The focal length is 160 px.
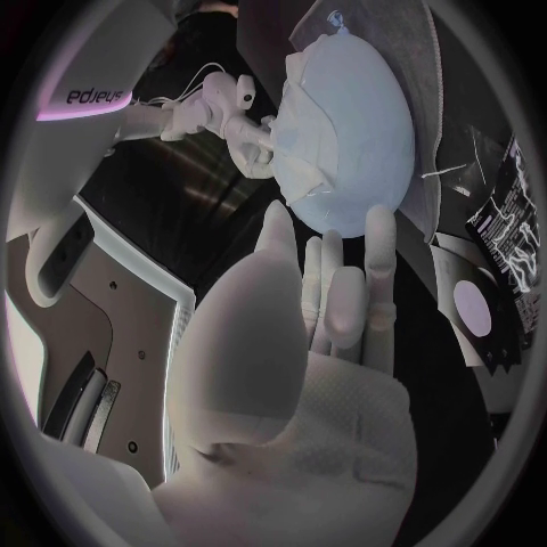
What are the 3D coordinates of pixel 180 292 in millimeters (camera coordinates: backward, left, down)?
(-1631, 1143, 173)

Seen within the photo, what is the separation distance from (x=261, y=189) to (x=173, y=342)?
1485mm

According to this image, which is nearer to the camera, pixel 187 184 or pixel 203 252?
pixel 187 184

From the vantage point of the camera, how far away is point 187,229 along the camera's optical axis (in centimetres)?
131.4

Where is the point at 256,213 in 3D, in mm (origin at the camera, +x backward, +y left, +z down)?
(-1395, 178, -457)

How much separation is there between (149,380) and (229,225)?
4.538 feet

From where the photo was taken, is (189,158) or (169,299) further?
(169,299)

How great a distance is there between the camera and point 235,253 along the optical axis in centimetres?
149.4

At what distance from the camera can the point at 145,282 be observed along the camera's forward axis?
4.095ft

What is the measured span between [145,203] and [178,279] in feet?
2.791

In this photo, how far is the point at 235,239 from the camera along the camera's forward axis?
4.968 feet

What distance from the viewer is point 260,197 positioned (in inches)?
51.87

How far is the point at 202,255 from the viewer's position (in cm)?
155.1

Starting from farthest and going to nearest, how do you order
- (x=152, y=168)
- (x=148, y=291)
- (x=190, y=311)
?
(x=190, y=311)
(x=148, y=291)
(x=152, y=168)

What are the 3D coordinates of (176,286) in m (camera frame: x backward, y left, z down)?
(-1.592, 1.181, 0.117)

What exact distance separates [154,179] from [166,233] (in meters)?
0.451

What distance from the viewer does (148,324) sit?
1151 mm

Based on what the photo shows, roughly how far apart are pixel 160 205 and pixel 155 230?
0.796ft

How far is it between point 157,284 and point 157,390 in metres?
0.878

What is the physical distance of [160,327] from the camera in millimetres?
1253

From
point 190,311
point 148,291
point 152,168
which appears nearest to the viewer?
point 152,168

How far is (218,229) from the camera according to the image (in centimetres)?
141.2

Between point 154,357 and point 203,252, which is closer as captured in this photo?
point 154,357
